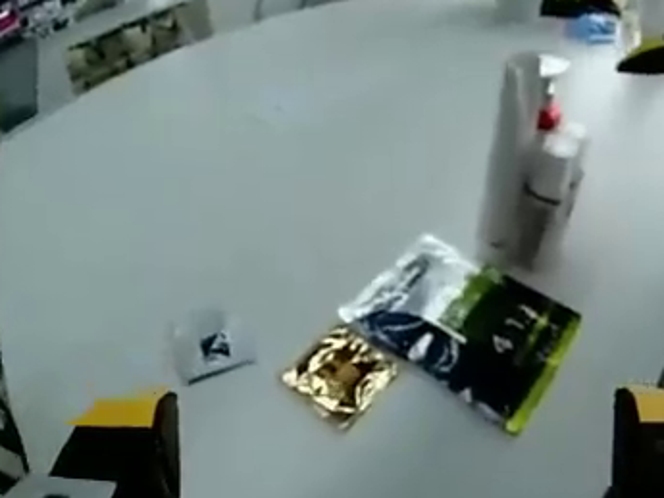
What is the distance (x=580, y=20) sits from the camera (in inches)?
30.63

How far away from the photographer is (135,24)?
9.741 feet

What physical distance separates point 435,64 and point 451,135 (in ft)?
0.885

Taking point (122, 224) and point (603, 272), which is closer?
point (603, 272)

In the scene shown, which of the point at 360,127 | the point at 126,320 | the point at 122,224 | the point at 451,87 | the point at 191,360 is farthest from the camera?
the point at 451,87

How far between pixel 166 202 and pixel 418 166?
29.3 centimetres

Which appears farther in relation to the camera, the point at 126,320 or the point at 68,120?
the point at 68,120

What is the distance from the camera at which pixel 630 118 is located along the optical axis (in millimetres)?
491

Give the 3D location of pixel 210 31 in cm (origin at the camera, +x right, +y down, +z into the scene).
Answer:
(-84.5, -141.2, 235.1)

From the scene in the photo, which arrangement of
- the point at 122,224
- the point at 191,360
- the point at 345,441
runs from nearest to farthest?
the point at 345,441
the point at 191,360
the point at 122,224

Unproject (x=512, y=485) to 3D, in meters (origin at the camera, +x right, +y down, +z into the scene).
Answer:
(0.105, 0.148, 0.202)

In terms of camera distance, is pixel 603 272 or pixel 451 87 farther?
pixel 451 87

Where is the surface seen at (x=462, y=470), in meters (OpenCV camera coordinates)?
(0.076, 0.138, 0.216)

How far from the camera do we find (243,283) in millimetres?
347

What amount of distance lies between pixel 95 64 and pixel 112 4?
2.005 feet

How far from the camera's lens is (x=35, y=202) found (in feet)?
1.623

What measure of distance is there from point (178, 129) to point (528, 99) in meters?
0.519

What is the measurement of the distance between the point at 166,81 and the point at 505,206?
75.5 centimetres

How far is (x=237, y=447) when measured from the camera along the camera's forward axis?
245 millimetres

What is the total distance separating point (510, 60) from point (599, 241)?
0.735ft

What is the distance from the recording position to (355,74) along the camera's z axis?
2.156ft

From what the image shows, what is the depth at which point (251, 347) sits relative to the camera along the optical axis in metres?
0.301

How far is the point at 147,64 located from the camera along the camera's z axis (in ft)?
2.953
